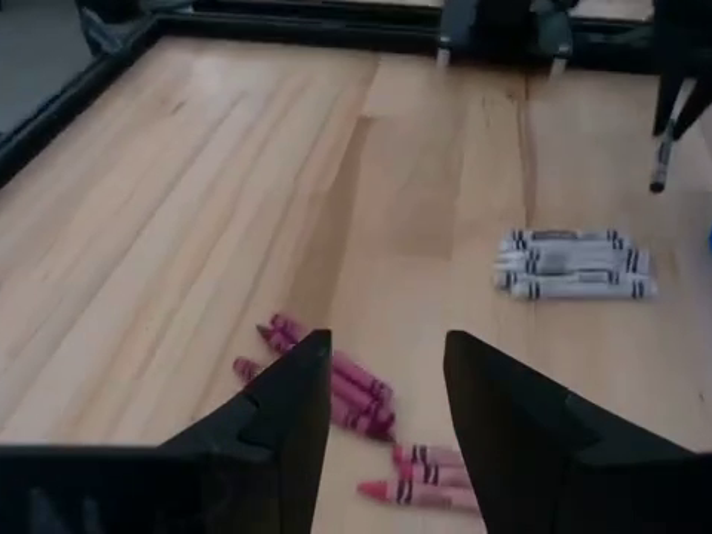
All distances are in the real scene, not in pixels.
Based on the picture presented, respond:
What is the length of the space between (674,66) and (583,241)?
124 millimetres

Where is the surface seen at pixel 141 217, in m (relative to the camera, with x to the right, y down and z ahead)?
(-0.153, -0.035, 0.339)

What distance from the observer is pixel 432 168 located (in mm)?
368

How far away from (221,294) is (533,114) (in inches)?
11.90

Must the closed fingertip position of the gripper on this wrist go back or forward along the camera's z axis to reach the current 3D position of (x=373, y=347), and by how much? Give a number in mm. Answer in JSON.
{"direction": "forward", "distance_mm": 156}

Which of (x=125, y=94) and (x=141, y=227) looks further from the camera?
(x=125, y=94)

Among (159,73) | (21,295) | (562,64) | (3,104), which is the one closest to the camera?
(21,295)

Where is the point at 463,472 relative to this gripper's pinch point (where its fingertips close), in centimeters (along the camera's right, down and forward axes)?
(4.1, 7.4, 11.0)

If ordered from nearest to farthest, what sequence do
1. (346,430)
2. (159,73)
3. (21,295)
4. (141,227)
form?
1. (346,430)
2. (21,295)
3. (141,227)
4. (159,73)

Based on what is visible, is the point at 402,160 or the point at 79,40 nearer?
the point at 402,160

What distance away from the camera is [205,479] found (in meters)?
0.034

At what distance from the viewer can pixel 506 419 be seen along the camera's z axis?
0.075 meters

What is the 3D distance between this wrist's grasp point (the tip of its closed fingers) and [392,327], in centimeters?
16.6

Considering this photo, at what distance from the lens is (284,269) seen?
0.305 meters

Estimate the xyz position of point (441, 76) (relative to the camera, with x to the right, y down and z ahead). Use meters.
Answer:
(0.081, -0.182, 0.460)

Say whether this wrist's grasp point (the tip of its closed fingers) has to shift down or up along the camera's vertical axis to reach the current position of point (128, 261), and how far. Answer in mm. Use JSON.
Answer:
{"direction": "up", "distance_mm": 23}

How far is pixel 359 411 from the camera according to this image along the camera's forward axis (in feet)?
0.777

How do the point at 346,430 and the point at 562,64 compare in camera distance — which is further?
the point at 562,64

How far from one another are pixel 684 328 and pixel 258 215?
0.271 meters

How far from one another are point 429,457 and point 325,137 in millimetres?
270

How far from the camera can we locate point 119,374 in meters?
0.257

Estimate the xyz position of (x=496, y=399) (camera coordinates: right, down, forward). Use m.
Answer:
(0.023, 0.022, 0.079)

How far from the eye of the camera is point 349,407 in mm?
240

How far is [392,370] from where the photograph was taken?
25.6 centimetres

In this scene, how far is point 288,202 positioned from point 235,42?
27.5 centimetres

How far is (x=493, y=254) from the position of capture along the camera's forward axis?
309 mm

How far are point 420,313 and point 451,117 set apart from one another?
0.209 meters
